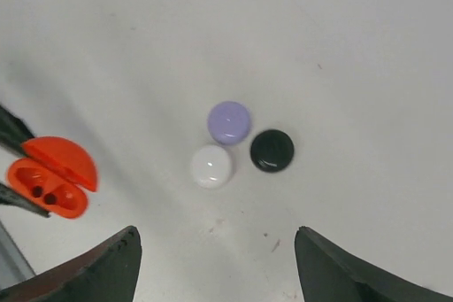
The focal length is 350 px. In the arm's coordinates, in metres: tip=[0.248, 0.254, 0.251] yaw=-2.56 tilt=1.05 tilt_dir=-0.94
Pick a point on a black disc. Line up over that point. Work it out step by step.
Black disc: pixel (272, 150)
Where the gripper would land: (238, 242)
Error right in the image ≈ 0.037 m
Error up in the image ≈ 0.099 m
Image right, in the arm's axes = (cos(yaw), sin(yaw)) = (cos(-2.56), sin(-2.56)) = (-0.836, -0.549)
Image up, in the arm's axes = (-sin(yaw), cos(yaw)) = (0.549, -0.836)
Move = error right * image right + error up * image up = 0.037 * (-0.836, -0.549) + 0.099 * (0.549, -0.836) = (0.023, -0.103) m
Target = tip + move = (0.248, 0.254) + (0.023, -0.103) = (0.271, 0.151) m
Length of the move = sqrt(0.023^2 + (-0.103)^2) = 0.106 m
Lined up before moving (within 0.02 m)? 0.106 >= 0.02, so no
